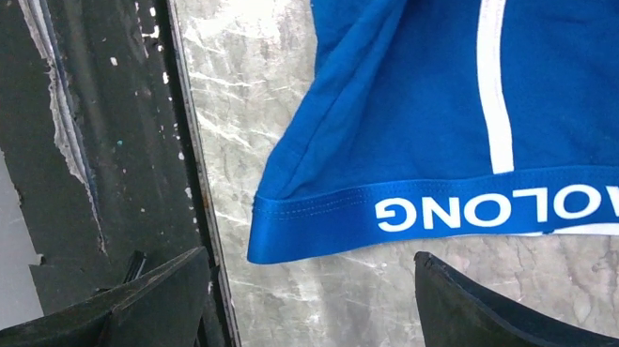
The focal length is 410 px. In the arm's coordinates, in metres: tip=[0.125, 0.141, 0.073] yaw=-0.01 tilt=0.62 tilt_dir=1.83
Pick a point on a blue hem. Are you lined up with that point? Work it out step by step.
Blue hem: at (370, 215)
Going straight down, the gripper lands at: (327, 228)
Error right in the image ≈ 0.018 m
Error up in the image ≈ 0.000 m
Image right, in the arm's axes = (cos(yaw), sin(yaw)) = (cos(-0.01), sin(-0.01)) = (1.000, -0.010)
Image up, in the arm's axes = (-sin(yaw), cos(yaw)) = (0.010, 1.000)
Move = error right * image right + error up * image up = 0.018 * (1.000, -0.010) + 0.000 * (0.010, 1.000) = (0.018, 0.000) m
Goal = tip + move = (0.125, 0.141) + (0.018, 0.000) = (0.143, 0.141) m
Length of the move = sqrt(0.018^2 + 0.000^2) = 0.018 m
Lined up (within 0.02 m)? 0.018 < 0.02, so yes
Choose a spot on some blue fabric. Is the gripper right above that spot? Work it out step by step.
Blue fabric: at (608, 46)
Going straight down, the gripper lands at: (327, 228)
Error right in the image ≈ 0.112 m
Error up in the image ≈ 0.077 m
Image right, in the arm's axes = (cos(yaw), sin(yaw)) = (cos(-0.01), sin(-0.01)) = (1.000, -0.010)
Image up, in the arm's axes = (-sin(yaw), cos(yaw)) = (0.010, 1.000)
Move = error right * image right + error up * image up = 0.112 * (1.000, -0.010) + 0.077 * (0.010, 1.000) = (0.113, 0.076) m
Goal = tip + move = (0.125, 0.141) + (0.113, 0.076) = (0.238, 0.217) m
Length of the move = sqrt(0.113^2 + 0.076^2) = 0.136 m
Lined up (within 0.02 m)? 0.136 >= 0.02, so no
